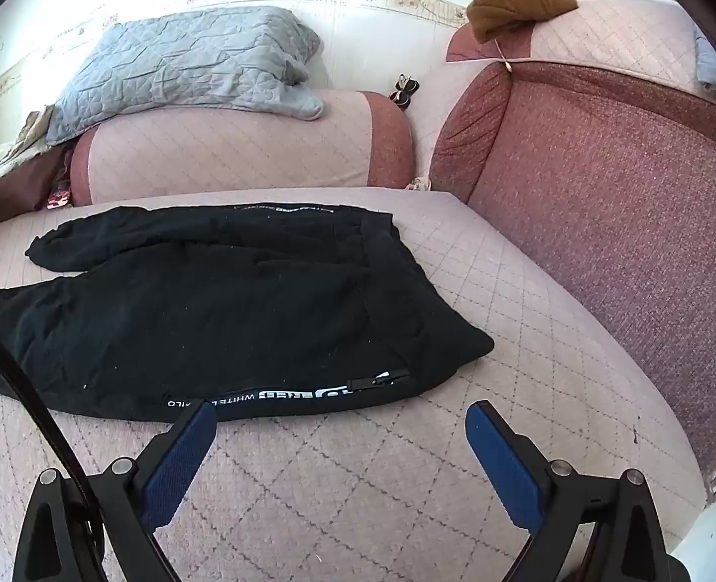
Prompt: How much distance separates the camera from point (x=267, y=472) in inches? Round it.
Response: 5 inches

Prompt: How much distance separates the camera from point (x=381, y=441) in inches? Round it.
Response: 6 inches

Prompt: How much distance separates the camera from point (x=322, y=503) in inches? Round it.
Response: 5 inches

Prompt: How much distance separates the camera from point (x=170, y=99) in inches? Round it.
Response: 16 inches

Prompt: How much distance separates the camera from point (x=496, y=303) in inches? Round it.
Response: 11 inches

